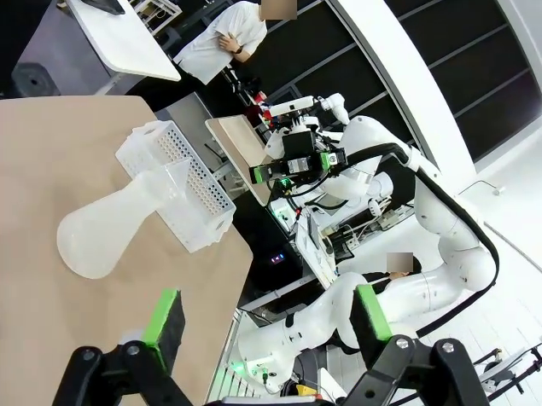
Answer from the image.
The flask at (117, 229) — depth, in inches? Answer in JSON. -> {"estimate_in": 13.7}
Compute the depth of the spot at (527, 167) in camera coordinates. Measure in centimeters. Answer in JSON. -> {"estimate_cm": 320.5}
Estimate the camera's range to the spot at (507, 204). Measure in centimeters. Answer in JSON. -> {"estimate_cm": 301.9}
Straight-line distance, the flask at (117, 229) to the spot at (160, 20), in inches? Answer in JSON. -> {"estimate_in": 182.4}
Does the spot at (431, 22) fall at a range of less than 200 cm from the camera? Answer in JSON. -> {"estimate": false}
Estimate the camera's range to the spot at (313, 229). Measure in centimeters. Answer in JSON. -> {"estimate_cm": 243.8}
